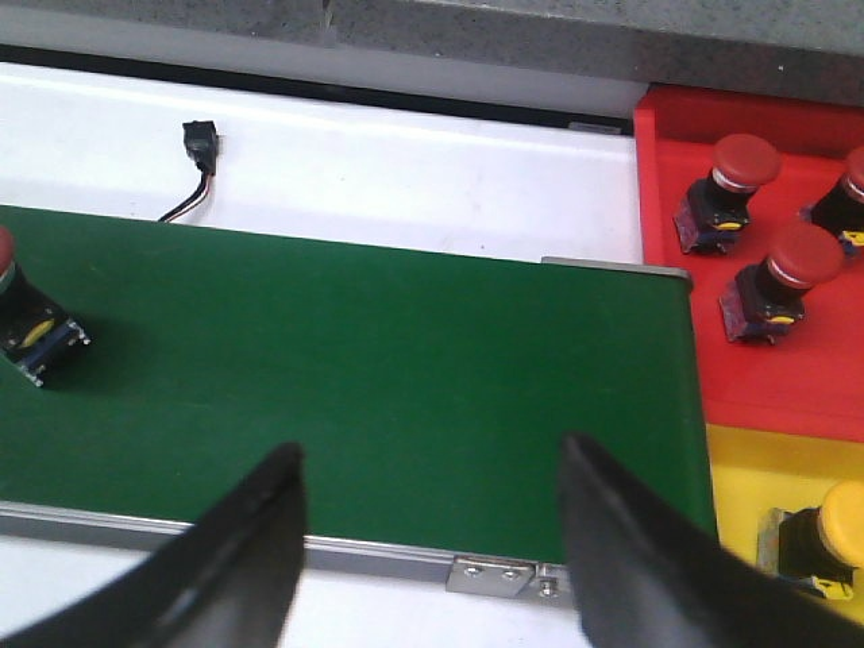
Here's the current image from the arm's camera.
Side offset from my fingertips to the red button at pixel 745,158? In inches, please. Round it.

7 inches right

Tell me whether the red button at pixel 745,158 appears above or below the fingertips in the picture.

Above

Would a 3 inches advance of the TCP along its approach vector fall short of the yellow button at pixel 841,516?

Yep

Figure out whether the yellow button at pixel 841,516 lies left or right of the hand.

Right

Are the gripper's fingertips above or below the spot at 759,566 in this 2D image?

Above

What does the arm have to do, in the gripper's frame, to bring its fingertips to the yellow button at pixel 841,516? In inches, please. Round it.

7 inches right / 4 inches down / 5 inches forward

